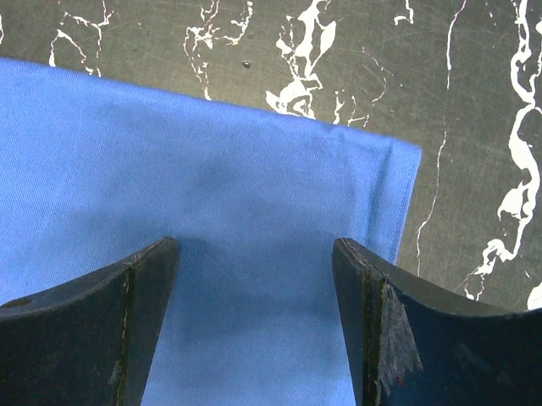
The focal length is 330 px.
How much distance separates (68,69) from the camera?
0.468 feet

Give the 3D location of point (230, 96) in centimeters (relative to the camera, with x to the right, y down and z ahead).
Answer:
(-1.9, -5.1, 15.6)

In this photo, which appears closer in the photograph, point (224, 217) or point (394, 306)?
point (394, 306)

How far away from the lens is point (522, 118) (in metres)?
0.185

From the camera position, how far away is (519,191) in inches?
7.39

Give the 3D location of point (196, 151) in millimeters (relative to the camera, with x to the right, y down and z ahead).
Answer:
(-35, -25, 154)

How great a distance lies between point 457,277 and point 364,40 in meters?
0.137

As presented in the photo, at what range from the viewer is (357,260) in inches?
4.43

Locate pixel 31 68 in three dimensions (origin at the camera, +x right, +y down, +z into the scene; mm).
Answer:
(-102, -59, 140)

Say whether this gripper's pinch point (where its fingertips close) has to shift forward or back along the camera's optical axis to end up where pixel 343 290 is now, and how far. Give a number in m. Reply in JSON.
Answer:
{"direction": "back", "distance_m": 0.020}

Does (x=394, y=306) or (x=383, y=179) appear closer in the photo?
(x=394, y=306)

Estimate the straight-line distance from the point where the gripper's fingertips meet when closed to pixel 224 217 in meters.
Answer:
0.020

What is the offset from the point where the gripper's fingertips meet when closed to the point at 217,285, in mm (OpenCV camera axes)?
(-18, 21, 8)

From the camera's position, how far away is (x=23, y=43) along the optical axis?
0.458ft

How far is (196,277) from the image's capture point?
15.5cm

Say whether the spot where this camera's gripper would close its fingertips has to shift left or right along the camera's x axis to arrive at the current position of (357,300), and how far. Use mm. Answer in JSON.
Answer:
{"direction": "right", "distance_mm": 37}

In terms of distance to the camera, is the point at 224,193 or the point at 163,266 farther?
the point at 224,193

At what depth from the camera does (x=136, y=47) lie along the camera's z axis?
0.485ft

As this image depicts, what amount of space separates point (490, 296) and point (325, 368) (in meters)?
0.104

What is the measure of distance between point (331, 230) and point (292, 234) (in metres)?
0.020

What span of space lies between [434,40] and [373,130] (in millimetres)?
59

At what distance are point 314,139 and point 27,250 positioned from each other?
0.452ft

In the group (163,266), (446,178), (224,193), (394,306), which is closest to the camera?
(394,306)

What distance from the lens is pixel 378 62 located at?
0.168 metres

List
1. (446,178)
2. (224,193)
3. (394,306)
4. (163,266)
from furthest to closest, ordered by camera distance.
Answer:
1. (446,178)
2. (224,193)
3. (163,266)
4. (394,306)

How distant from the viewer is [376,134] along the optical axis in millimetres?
169
